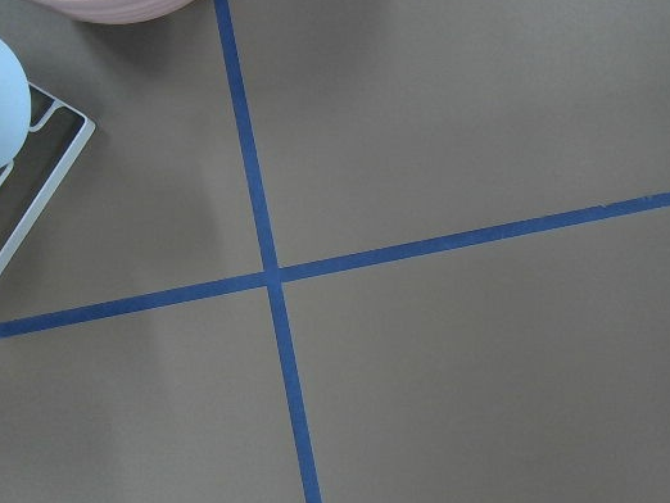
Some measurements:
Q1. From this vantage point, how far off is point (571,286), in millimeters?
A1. 400

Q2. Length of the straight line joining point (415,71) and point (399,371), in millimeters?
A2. 207

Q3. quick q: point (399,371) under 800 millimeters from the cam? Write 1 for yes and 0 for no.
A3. 1

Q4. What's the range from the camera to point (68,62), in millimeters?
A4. 413

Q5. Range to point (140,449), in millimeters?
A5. 389

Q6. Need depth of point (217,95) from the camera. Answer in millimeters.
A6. 412

